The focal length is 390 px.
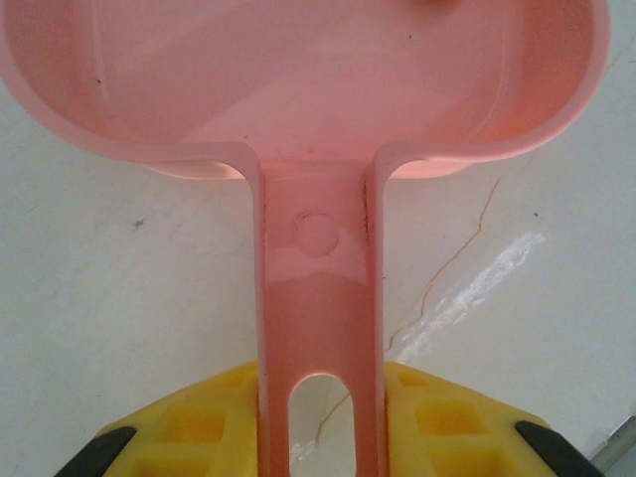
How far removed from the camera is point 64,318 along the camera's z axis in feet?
0.35

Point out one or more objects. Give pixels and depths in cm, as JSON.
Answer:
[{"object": "pink dustpan", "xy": [318, 298], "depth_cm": 8.0}]

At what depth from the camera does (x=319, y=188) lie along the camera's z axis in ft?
0.27

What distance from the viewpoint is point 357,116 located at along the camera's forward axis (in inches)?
4.54

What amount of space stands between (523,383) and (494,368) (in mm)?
11

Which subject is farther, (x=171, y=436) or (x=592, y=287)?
(x=592, y=287)

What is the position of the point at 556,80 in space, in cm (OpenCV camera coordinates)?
(6.0, -4.0, 9.8)

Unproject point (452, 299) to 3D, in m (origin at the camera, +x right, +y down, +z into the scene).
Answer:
(0.040, 0.019, 0.118)

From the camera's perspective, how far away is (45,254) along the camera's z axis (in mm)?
108

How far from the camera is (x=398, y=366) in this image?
0.09 meters

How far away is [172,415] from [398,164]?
6.3 centimetres

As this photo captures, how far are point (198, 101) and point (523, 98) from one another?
9.3cm

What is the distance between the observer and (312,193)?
8.1 cm

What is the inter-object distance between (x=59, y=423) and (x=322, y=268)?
0.09 metres

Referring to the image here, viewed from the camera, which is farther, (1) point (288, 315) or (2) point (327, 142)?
(2) point (327, 142)

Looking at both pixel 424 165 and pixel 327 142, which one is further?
pixel 327 142

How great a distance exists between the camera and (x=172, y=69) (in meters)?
0.11

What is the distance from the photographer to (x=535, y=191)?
4.73 inches
